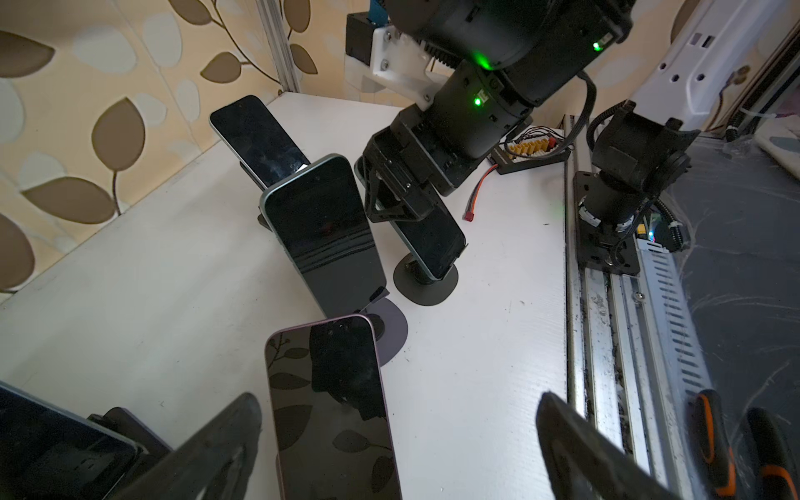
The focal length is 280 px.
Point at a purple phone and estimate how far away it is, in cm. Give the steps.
Location: (328, 410)
Endpoints: (274, 421), (385, 405)
Size in the image = √((385 - 274)² + (421 - 405)²) = 112 px
Actual size ≈ 6.8 cm
Depth = focal length · actual size / size in the image = 280 · 6.8 / 112 = 17.0 cm
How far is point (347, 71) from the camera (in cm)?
24.6
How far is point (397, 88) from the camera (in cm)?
22.5
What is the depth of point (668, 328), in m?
0.31
